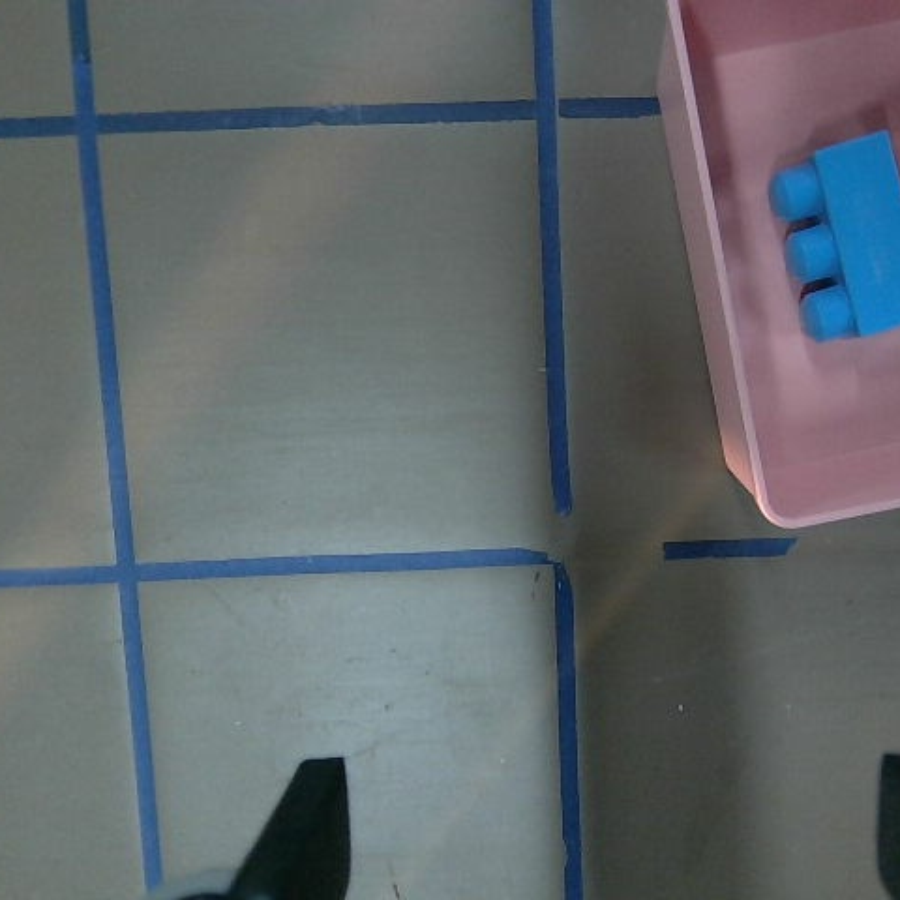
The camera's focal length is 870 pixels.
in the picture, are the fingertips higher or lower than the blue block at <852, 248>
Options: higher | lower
lower
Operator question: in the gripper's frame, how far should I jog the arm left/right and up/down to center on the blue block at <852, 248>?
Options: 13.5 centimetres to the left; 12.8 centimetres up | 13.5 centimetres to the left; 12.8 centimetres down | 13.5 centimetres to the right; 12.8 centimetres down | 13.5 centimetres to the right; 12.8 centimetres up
13.5 centimetres to the right; 12.8 centimetres up
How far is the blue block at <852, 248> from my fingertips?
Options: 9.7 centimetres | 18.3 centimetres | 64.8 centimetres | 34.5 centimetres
34.5 centimetres
